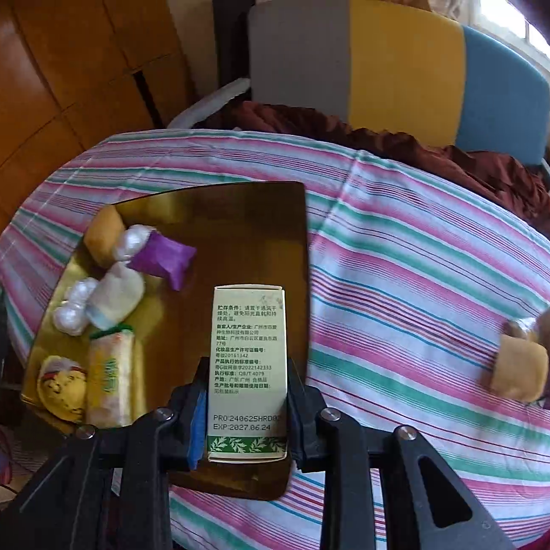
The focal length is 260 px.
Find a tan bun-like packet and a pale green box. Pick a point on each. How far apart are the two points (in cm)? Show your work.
Tan bun-like packet: at (105, 238), depth ≈ 27.5 cm
Pale green box: at (248, 372), depth ≈ 9.8 cm
Gap across the image ≈ 19.5 cm
Depth gap = 27.5 - 9.8 = 17.7 cm
Distance = √(gap across the image² + depth gap²) = √(19.5² + 17.7²) = 26.3 cm
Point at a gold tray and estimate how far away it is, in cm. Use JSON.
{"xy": [251, 211], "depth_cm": 29.4}
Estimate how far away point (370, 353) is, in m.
0.20
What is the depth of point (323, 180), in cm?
32.3
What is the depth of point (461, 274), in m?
0.22
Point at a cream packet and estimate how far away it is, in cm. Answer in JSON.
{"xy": [118, 303], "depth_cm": 23.7}
